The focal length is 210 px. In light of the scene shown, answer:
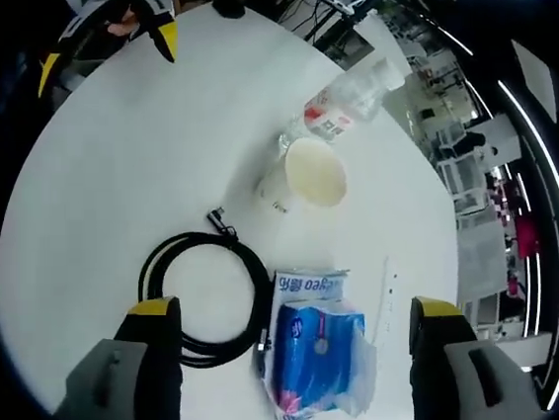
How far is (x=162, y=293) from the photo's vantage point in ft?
0.53

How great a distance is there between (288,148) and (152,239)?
0.505ft

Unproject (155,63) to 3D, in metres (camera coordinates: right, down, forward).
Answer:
(-0.182, -0.206, 0.205)

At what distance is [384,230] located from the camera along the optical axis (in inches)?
14.24

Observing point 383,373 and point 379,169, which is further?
point 379,169

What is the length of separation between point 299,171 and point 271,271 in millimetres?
117

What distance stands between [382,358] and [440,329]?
34.2cm

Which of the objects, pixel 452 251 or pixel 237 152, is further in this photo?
pixel 452 251

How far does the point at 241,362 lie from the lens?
18.3 centimetres

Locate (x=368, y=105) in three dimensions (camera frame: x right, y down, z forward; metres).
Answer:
(0.086, -0.102, 0.173)

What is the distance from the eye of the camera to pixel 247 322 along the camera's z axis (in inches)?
7.82

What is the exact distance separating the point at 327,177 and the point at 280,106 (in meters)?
0.18

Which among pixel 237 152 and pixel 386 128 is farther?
pixel 386 128

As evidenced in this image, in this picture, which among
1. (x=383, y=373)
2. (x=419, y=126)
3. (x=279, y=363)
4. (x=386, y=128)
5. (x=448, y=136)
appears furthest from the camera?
(x=419, y=126)

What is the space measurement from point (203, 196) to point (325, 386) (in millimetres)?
242

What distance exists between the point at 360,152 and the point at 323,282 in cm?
27.5

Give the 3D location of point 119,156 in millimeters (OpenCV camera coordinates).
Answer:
(-172, -55, 170)

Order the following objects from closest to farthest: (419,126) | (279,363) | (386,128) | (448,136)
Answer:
(279,363), (386,128), (448,136), (419,126)

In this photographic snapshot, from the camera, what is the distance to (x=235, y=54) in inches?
11.06

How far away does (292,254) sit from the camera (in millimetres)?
250

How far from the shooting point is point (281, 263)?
24.0 centimetres

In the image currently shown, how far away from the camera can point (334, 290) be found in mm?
229

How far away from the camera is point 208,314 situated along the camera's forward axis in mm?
183
